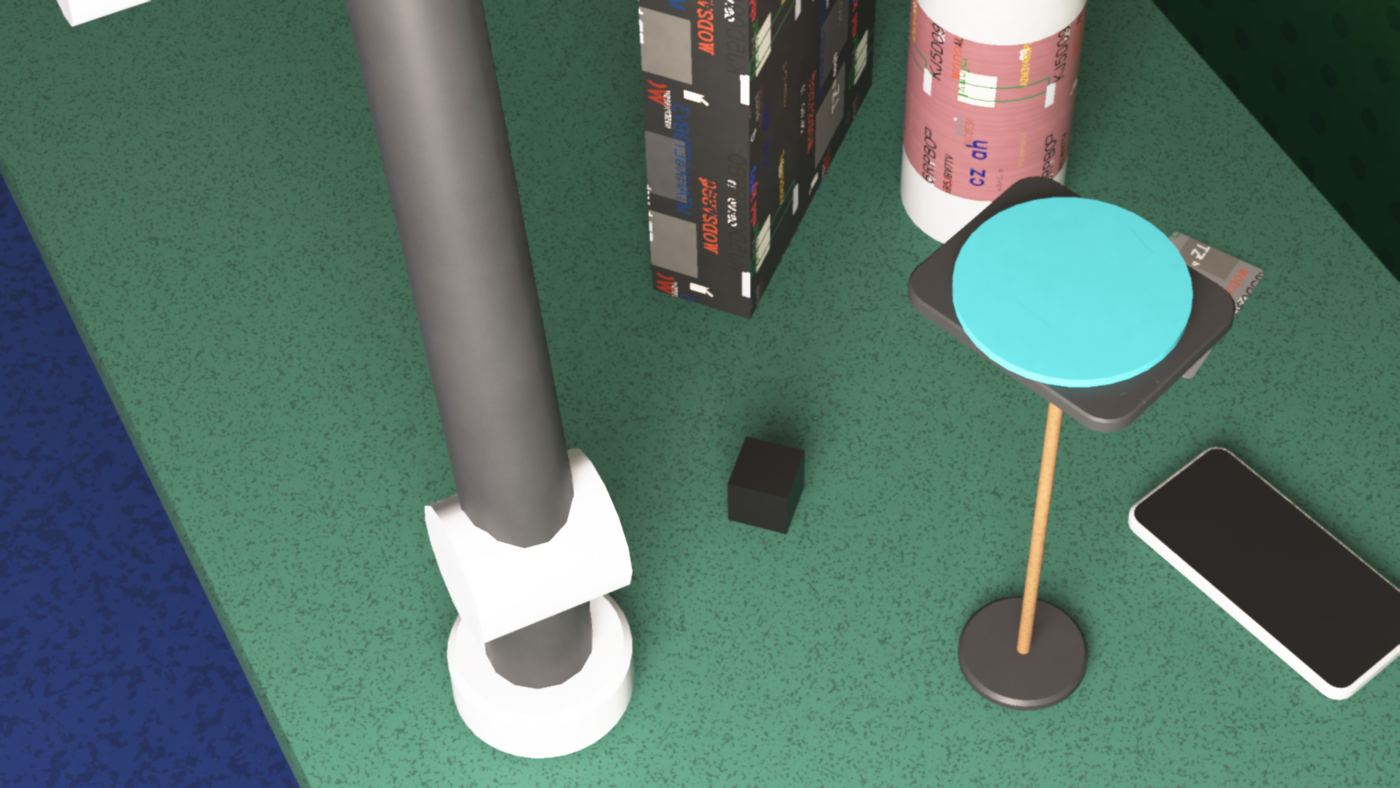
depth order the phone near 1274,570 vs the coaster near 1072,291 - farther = the phone
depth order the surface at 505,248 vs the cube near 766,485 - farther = the cube near 766,485
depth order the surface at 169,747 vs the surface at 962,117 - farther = the surface at 169,747
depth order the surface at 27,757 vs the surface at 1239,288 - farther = the surface at 27,757
